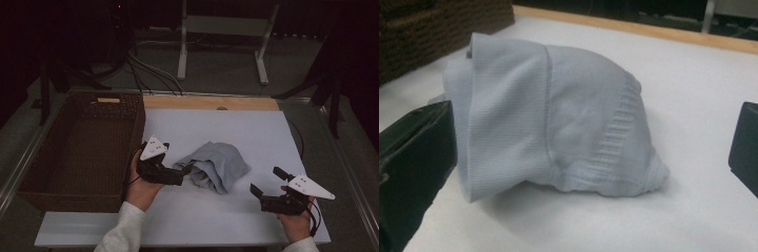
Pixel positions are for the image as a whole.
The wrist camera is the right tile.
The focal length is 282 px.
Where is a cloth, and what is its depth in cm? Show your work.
Position in the image: (562, 116)
Edge pixels: (547, 45), (550, 184)
Size in the image = sqrt((550 - 547)**2 + (184 - 45)**2) = 139 px
Real size ~ 10.2 cm
Depth = focal length * real size / size in the image = 282 * 10.2 / 139 = 20.7 cm
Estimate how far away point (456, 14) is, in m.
0.438
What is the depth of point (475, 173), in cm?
17.4
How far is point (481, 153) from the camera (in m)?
0.179
